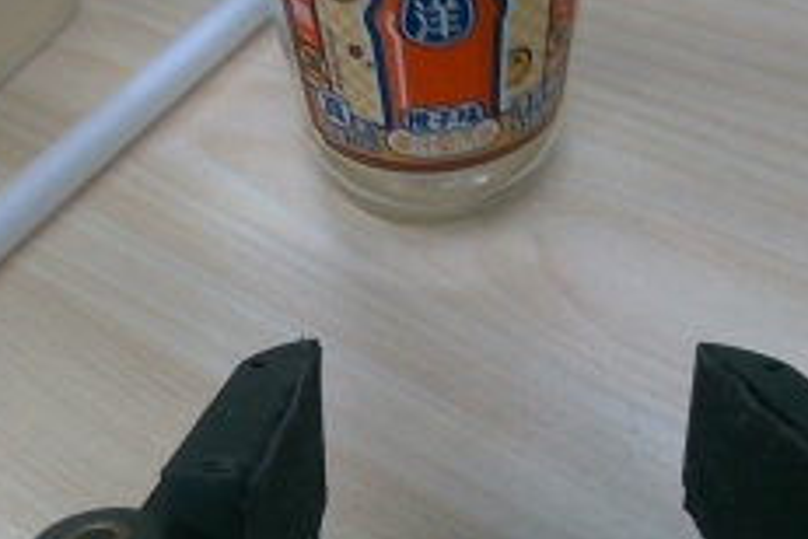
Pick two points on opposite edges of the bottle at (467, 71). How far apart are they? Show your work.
True span ≈ 5.1 cm
Edge pixels: (299, 71), (564, 71)
Apparent span = 564 - 299 = 265 px
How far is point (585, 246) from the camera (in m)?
0.173
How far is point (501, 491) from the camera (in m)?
0.145
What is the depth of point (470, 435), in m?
0.151
